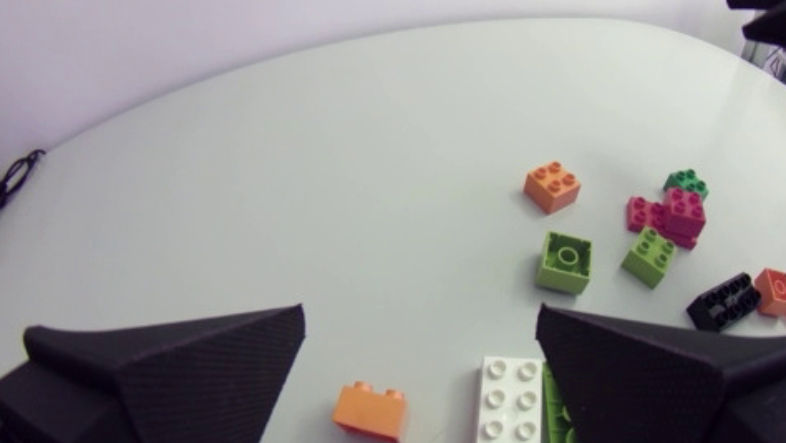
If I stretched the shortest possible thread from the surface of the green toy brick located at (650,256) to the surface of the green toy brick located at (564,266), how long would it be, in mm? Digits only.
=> 31
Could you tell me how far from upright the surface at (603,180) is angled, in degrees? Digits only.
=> 90
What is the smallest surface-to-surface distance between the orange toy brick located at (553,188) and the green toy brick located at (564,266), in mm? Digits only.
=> 36
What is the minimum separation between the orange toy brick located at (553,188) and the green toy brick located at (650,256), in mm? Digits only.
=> 59
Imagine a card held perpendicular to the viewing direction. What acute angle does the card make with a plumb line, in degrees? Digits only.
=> 48
